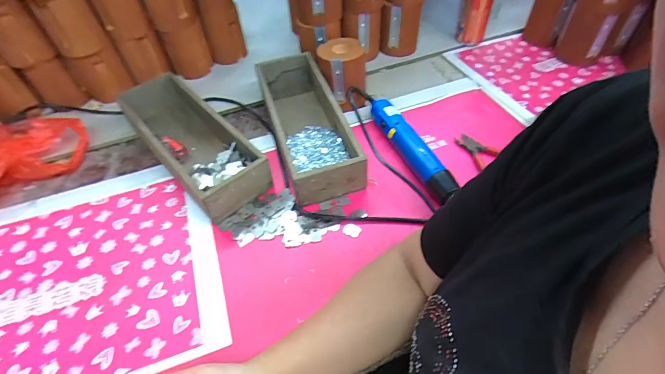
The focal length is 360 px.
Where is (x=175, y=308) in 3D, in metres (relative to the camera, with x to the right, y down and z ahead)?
(-0.179, 0.139, 0.410)

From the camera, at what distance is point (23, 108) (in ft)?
2.07

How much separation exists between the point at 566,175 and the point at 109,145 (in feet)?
2.14

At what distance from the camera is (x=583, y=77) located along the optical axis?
2.231 feet

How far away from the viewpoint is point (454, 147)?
0.56 meters

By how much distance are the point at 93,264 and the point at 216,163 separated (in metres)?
0.20

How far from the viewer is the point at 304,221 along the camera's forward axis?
0.48m

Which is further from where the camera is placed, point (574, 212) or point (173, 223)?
point (173, 223)

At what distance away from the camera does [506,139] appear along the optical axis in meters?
0.54

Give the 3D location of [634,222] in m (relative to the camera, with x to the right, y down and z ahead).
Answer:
(0.133, 0.016, 0.158)

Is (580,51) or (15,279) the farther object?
(580,51)

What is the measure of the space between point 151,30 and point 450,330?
66.6 centimetres

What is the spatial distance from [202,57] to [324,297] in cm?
51.4

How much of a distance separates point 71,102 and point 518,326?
77.7 centimetres

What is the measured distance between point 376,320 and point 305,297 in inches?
4.38

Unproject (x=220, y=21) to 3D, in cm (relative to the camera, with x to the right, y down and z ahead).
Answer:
(-20.4, -30.1, 65.3)

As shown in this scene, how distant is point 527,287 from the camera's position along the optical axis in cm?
18.7

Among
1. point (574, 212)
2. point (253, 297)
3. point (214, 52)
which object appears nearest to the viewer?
point (574, 212)

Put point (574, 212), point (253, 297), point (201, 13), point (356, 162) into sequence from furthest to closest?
point (201, 13), point (356, 162), point (253, 297), point (574, 212)

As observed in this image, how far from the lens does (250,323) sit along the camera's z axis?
0.39m

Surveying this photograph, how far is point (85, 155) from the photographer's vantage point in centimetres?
58.7

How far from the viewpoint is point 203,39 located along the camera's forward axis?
662 millimetres

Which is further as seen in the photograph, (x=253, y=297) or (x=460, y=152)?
(x=460, y=152)
